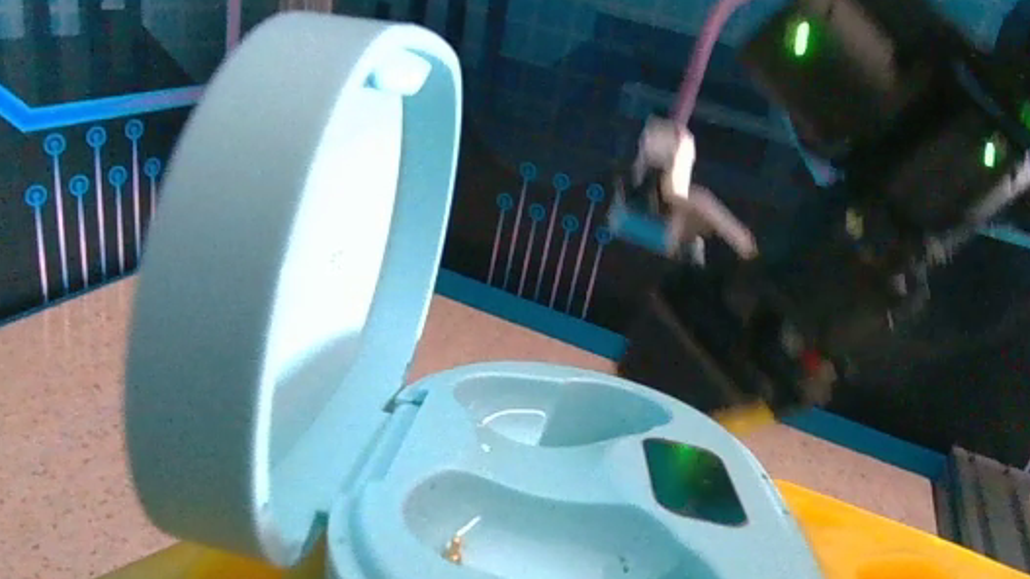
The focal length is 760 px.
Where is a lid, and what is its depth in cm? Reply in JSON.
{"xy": [239, 292], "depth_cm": 4.6}
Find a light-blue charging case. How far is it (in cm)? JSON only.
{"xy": [470, 546], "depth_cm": 6.2}
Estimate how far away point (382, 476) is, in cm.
6.2
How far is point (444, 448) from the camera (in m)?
0.067
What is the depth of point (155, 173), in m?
0.700
